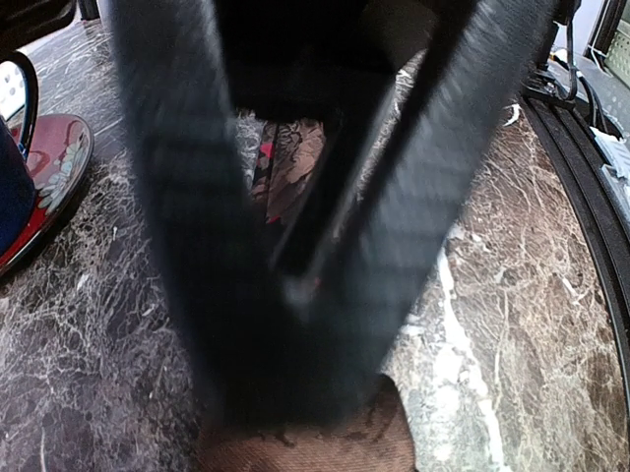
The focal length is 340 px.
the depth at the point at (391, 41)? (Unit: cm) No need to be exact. Depth: 7 cm.
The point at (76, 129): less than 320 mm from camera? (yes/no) Yes.
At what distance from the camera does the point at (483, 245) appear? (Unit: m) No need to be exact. 0.15 m from the camera.
